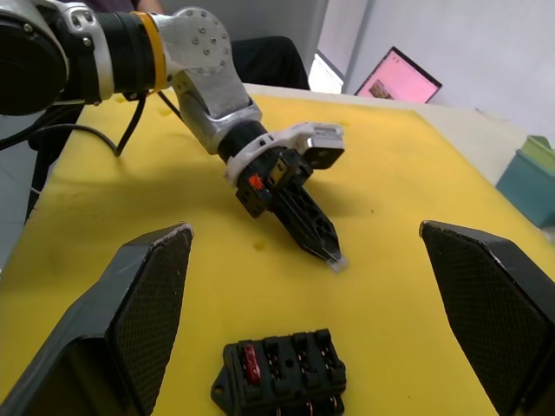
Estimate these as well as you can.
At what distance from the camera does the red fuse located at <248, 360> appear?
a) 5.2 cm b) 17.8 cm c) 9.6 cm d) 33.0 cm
b)

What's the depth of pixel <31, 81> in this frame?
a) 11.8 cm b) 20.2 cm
b)

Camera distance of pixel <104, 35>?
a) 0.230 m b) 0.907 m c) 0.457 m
a)

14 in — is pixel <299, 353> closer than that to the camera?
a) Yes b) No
a)

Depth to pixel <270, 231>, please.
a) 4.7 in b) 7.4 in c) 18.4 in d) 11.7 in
d)

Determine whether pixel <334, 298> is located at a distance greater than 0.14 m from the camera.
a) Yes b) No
a)

